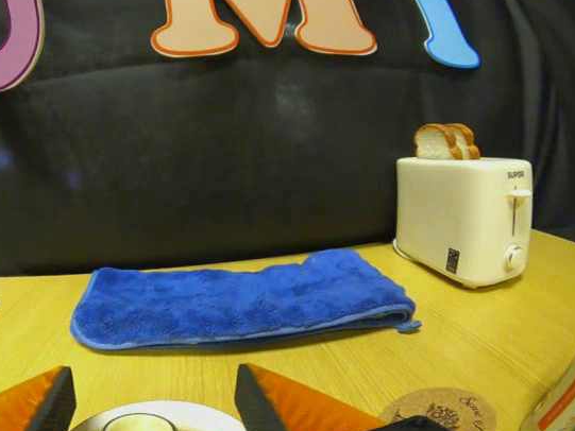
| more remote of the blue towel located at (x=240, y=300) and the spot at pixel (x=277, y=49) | the spot at pixel (x=277, y=49) |
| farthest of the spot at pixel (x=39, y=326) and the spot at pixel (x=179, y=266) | the spot at pixel (x=179, y=266) |
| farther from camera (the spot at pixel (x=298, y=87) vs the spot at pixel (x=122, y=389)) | the spot at pixel (x=298, y=87) |
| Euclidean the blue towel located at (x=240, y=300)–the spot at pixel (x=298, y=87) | 13.2 inches |
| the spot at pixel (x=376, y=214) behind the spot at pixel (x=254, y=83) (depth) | 4.2 inches |
